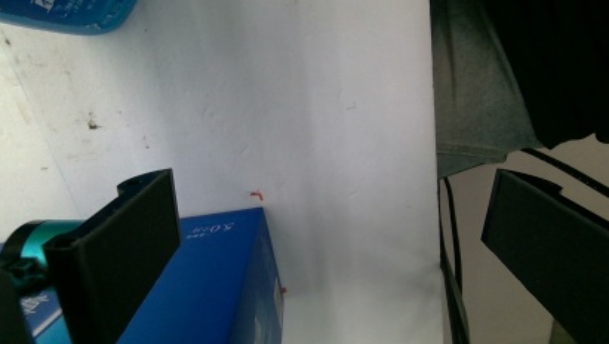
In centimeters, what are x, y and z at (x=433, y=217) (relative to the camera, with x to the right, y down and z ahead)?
(10.9, 3.8, 27.1)

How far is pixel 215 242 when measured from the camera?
8.72 inches

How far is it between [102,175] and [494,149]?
390 millimetres

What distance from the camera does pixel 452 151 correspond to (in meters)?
0.366

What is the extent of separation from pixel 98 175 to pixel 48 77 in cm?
7.9

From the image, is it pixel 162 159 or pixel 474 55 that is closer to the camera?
pixel 162 159

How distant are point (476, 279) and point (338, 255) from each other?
1003 millimetres

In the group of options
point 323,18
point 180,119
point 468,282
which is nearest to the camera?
point 323,18

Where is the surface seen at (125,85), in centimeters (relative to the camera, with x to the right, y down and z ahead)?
(-13.2, -6.4, 23.4)

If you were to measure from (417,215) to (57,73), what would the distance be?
29.8 cm

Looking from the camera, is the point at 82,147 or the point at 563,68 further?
the point at 563,68

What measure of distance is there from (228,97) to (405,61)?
0.130 meters

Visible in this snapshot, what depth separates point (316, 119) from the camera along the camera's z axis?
0.243 m

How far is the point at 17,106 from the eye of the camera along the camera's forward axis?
238mm

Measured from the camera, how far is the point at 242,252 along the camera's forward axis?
0.204 meters

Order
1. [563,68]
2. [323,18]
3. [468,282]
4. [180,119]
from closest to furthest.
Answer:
[323,18]
[180,119]
[563,68]
[468,282]

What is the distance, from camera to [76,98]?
0.237m

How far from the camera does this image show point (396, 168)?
257 mm

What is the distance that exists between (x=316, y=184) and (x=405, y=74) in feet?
0.348

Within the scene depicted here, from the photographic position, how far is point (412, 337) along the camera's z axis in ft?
1.029

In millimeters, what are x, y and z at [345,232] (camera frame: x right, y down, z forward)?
(35, 51, 275)

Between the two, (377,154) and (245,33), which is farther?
(377,154)

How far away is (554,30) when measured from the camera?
0.289 metres
